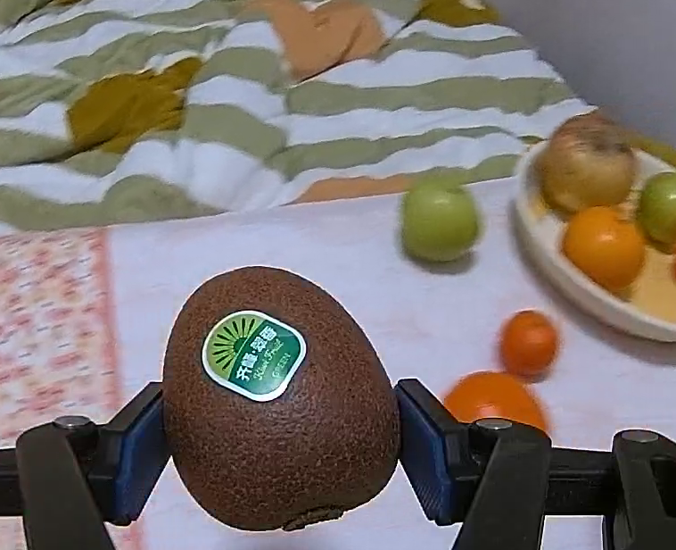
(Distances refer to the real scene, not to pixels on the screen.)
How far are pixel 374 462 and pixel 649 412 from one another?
0.297 meters

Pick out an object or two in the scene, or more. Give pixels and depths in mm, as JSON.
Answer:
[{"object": "kiwi", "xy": [279, 412], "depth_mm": 124}]

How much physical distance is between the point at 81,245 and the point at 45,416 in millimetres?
119

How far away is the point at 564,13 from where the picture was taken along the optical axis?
3.904 ft

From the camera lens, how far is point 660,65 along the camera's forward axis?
1000 millimetres

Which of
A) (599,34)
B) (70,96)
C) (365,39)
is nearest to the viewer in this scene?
(70,96)

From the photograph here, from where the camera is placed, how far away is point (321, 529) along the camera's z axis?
11.29 inches

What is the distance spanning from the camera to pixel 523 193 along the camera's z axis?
43.0 cm

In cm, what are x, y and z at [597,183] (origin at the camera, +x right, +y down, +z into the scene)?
(17.9, -6.1, 43.0)

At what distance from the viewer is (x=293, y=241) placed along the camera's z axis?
0.412 metres

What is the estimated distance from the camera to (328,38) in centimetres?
95.7

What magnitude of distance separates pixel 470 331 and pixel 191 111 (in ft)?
1.517

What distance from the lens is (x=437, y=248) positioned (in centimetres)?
40.1

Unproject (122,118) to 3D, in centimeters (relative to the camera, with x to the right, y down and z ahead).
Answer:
(-25.3, -18.5, 74.4)

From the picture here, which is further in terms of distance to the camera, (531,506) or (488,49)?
(488,49)

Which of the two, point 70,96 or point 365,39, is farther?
point 365,39

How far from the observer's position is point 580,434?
345 millimetres

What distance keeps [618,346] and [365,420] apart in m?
0.317
